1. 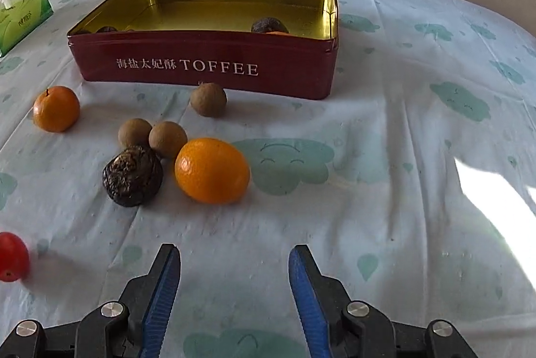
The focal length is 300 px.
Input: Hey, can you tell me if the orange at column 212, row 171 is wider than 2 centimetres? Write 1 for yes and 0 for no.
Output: 1
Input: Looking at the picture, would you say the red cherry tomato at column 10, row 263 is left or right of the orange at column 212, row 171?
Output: Left.
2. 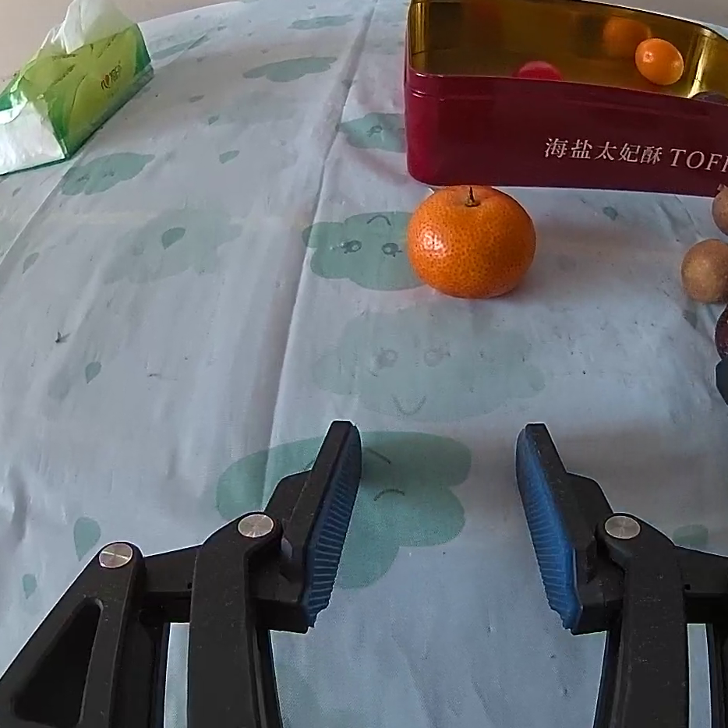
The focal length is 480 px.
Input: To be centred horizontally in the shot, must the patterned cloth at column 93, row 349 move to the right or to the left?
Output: Right.
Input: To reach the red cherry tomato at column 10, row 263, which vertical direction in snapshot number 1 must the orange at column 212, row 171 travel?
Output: Down.
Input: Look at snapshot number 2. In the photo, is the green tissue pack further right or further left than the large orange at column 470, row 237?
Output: Left.
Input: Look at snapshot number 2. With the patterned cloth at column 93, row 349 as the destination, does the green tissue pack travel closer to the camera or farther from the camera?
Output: Closer.
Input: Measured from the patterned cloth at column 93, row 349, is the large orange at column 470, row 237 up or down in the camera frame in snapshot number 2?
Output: Up.
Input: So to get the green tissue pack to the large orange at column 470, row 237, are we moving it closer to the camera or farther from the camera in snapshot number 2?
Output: Closer.
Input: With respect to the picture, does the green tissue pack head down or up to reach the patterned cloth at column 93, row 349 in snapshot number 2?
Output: Down.
